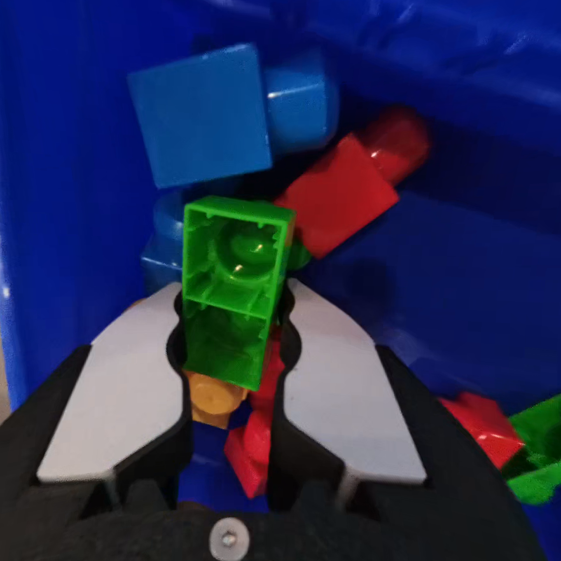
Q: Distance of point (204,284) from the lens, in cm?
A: That's 11.5cm.
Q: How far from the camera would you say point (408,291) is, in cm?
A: Roughly 18.3cm from the viewpoint.
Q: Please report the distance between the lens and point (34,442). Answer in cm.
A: Around 5.7cm.
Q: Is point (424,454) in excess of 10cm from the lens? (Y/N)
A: N
